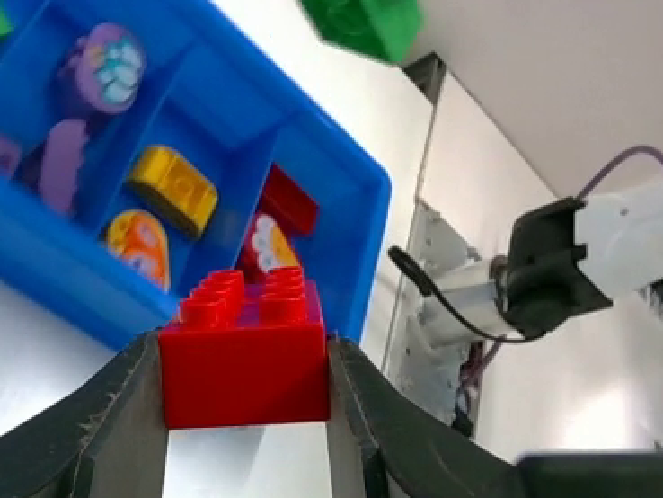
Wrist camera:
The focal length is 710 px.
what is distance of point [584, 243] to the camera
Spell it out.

Twenty inches.

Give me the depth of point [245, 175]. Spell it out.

Nineteen inches.

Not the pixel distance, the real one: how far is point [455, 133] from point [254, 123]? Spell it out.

Fourteen inches.

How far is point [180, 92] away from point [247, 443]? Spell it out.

Ten inches.

